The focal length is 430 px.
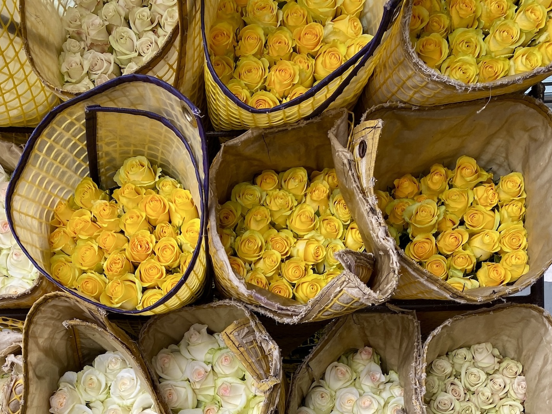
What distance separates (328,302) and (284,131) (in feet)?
1.09

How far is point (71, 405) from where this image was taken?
2.66 feet

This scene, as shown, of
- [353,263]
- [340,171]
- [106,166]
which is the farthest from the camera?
[106,166]

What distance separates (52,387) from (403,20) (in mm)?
948

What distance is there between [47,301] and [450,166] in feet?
2.90

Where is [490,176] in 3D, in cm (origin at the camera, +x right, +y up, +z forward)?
(47, 7, 95)

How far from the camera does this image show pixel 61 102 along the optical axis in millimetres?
905

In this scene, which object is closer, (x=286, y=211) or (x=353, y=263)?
(x=353, y=263)

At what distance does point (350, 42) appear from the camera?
834mm

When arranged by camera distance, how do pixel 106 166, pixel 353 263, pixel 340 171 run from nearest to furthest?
pixel 353 263 < pixel 340 171 < pixel 106 166

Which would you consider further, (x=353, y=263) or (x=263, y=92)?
(x=263, y=92)

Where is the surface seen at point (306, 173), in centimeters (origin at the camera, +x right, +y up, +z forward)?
(6, 7, 91)

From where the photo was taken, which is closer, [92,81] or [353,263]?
[353,263]

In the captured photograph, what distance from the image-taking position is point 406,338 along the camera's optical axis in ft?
2.84

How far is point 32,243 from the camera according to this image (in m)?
0.77

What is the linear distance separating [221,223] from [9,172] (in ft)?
1.76

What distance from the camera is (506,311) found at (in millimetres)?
865

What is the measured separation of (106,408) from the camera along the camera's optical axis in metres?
0.83

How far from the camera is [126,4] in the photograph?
91 cm

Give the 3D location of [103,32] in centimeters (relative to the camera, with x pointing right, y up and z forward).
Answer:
(-37, 38, 90)

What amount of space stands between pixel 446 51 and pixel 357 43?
0.58 feet

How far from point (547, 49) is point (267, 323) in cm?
77

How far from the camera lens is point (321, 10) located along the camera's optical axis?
85cm
